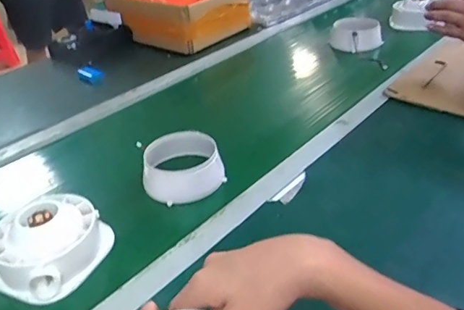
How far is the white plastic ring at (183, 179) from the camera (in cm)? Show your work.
Opposite edges: (142, 171), (225, 171)
Actual size ≈ 13.0 cm
Size in pixels = 225 - 142 = 83 px
Focal length ≈ 440 px
Depth = focal length * actual size / size in pixels = 440 * 13.0 / 83 = 68.9 cm
